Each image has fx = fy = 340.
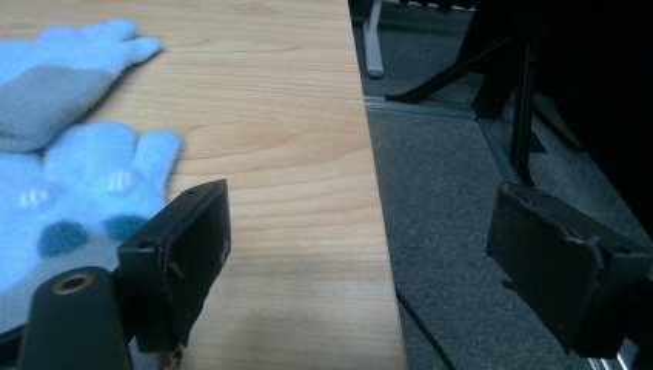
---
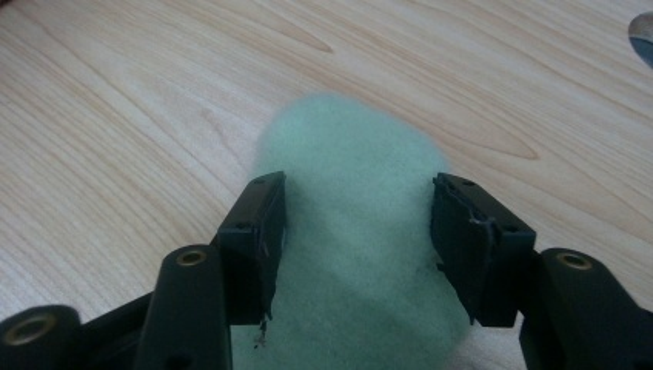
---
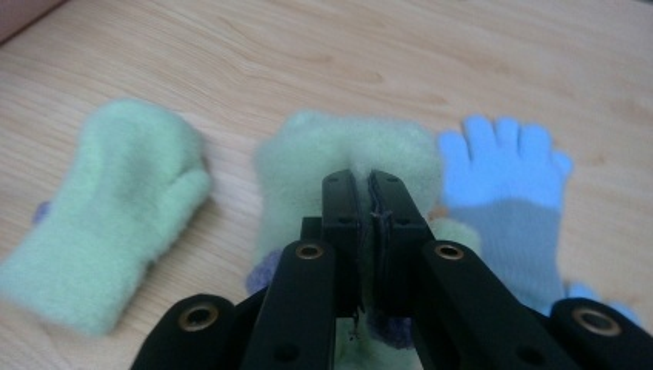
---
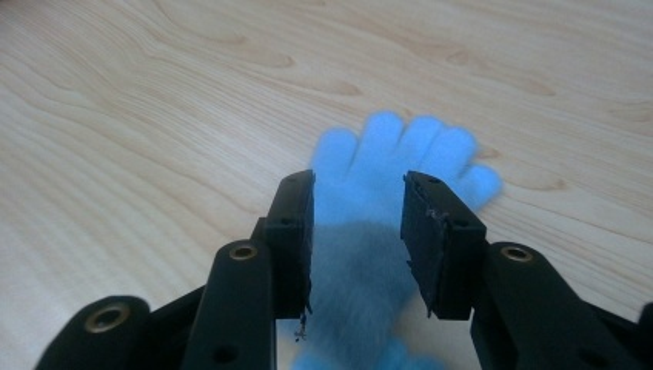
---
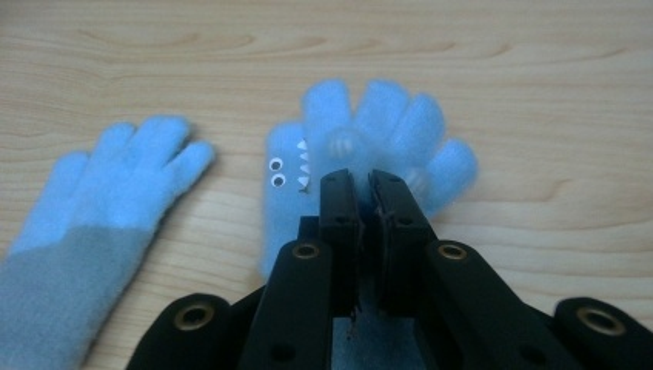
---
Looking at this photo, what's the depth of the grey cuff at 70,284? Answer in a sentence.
Looking through the camera, the grey cuff at 70,284 is about 13.8 cm away.
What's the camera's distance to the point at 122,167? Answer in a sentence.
The camera sees the point at 122,167 at a depth of 17.1 cm.
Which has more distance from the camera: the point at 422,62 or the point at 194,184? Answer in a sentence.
Between the point at 194,184 and the point at 422,62, the greater distance from the camera belongs to the point at 422,62.
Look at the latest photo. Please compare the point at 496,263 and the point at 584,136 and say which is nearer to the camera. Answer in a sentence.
Comparing how far the point at 496,263 and the point at 584,136 are from the camera, the nearer is the point at 496,263.
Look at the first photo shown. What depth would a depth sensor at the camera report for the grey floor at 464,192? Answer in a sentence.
The grey floor at 464,192 lies at roughly 103.0 cm from the camera.
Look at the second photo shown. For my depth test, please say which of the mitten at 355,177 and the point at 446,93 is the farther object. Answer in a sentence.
Of the mitten at 355,177 and the point at 446,93, the one farther from the camera is the point at 446,93.
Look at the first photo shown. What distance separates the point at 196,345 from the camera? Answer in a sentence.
The photo places the point at 196,345 at a depth of 10.6 cm.
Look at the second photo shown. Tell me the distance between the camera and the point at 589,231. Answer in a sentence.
The camera sees the point at 589,231 at a depth of 12.5 cm.
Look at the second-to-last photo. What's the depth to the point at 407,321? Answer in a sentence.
Relative to the camera, the point at 407,321 sits at a depth of 12.6 cm.
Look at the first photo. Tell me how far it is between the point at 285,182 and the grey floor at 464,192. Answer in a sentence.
Measured point to point, the point at 285,182 and the grey floor at 464,192 are 98.1 cm apart.
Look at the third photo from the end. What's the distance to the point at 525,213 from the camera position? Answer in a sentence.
The distance between the camera and the point at 525,213 comes out to 19.0 cm.
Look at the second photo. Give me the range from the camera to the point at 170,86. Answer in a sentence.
The point at 170,86 appears at a camera distance of 13.8 cm.
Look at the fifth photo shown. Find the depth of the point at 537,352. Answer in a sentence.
The z-distance from the camera to the point at 537,352 is 4.8 cm.
